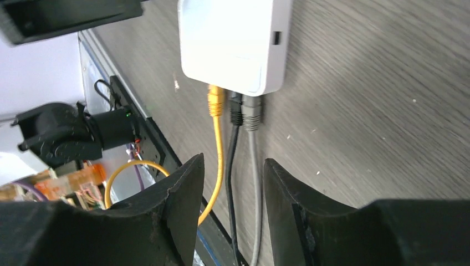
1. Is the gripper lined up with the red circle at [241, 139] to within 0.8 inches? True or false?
red circle not visible
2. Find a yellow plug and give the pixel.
[215, 102]
